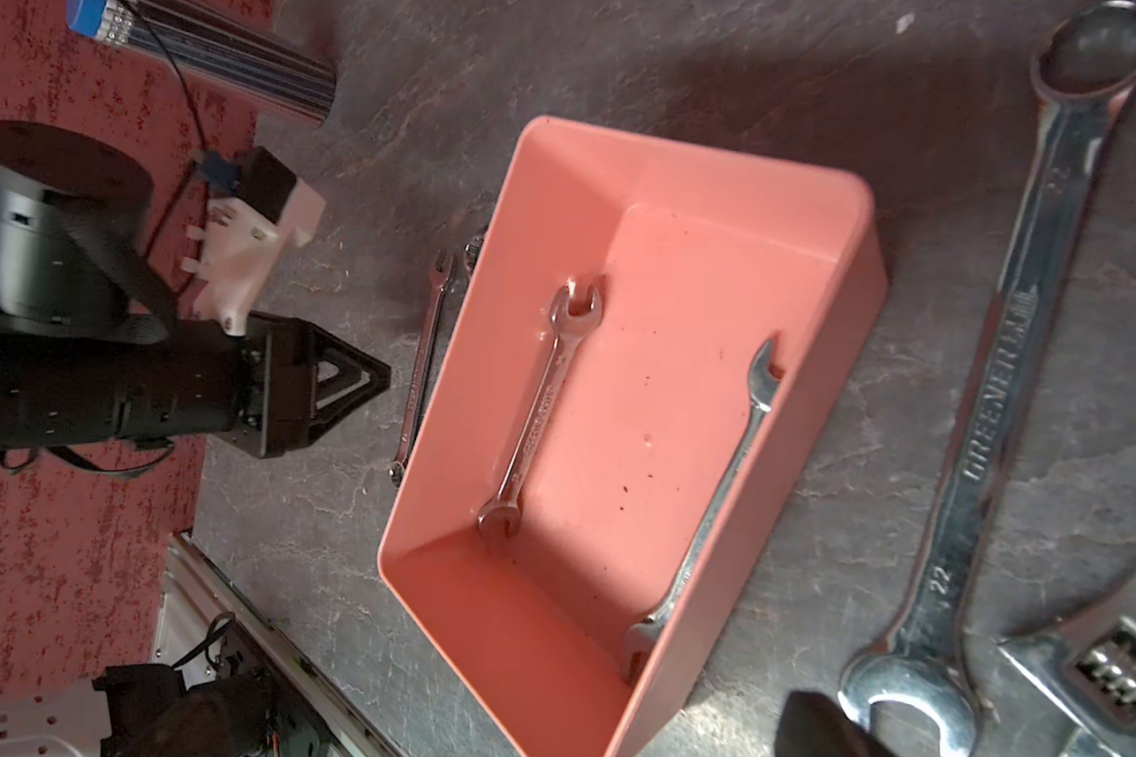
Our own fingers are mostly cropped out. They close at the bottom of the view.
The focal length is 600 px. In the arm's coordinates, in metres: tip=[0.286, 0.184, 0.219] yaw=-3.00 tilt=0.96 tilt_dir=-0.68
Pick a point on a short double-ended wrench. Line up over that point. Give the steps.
Short double-ended wrench: at (541, 408)
Where the gripper would land: (855, 601)
Offset right in the image ≈ -0.148 m
Offset up in the image ≈ 0.088 m
Image right, in the arm's axes = (cos(yaw), sin(yaw)) = (cos(-3.00), sin(-3.00)) = (-0.990, -0.141)
Image up, in the arm's axes = (-sin(yaw), cos(yaw)) = (0.141, -0.990)
Move = offset right × image right + offset up × image up = -0.148 × (-0.990, -0.141) + 0.088 × (0.141, -0.990) = (0.159, -0.066) m
New position = tip + move = (0.286, 0.184) + (0.159, -0.066) = (0.445, 0.118) m
Distance to move = √(0.159² + (-0.066)²) = 0.172 m
Lined up to begin with (within 0.02 m)? 0.172 ≥ 0.02, so no
